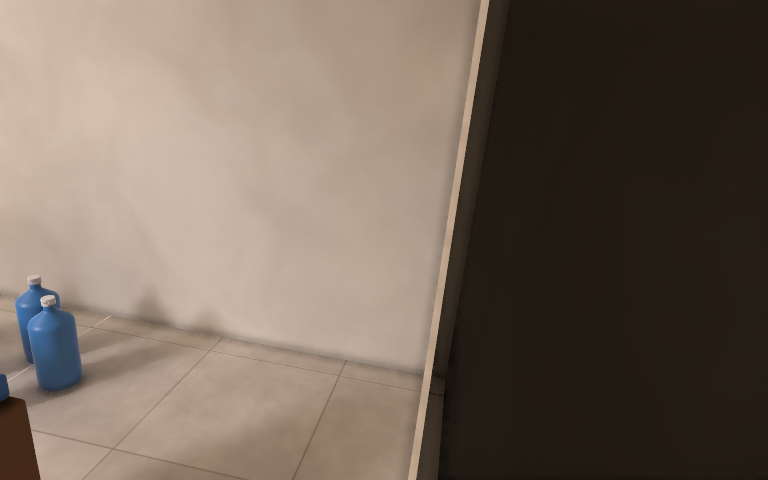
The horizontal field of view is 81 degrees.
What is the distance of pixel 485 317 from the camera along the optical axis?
2.301 feet

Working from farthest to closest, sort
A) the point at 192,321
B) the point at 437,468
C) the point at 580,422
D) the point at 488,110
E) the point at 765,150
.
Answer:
the point at 192,321 → the point at 488,110 → the point at 437,468 → the point at 580,422 → the point at 765,150

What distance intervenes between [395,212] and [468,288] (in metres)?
0.44

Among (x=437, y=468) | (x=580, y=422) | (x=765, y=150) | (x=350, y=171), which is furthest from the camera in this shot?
(x=350, y=171)

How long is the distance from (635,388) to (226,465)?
1.29 m

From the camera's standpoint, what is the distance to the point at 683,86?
172 mm

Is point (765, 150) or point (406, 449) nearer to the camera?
point (765, 150)

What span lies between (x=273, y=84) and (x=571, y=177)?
131.7cm

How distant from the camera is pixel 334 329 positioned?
1.70m

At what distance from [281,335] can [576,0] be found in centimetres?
157.8

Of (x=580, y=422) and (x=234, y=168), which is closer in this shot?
(x=580, y=422)

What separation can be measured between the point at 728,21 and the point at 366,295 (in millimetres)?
1517

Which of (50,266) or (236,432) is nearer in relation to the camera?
(236,432)

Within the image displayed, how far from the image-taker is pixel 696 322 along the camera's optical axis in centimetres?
14.0

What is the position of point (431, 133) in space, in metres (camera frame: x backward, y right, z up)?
(-1.415, 0.148, 0.333)

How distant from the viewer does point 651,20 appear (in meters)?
0.21

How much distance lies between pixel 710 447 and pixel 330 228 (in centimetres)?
147.8

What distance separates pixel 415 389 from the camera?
1.61 metres

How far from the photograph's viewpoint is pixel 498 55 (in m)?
1.31

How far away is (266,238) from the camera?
1.63 m

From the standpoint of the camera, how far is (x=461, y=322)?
1250 mm

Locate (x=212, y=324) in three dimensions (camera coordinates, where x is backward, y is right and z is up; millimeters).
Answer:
(-1787, -677, -334)

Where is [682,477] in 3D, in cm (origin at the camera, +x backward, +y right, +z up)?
(-13.5, 8.9, -7.1)
